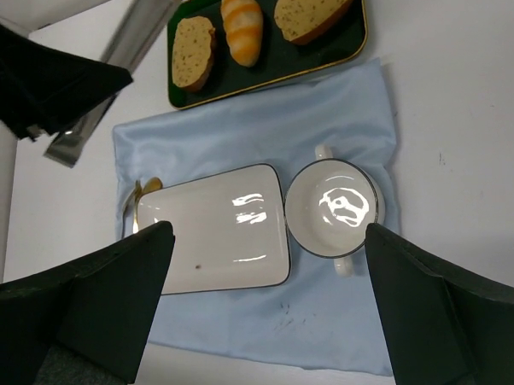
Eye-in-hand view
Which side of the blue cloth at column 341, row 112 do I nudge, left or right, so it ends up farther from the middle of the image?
left
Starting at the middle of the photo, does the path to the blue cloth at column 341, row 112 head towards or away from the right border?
towards
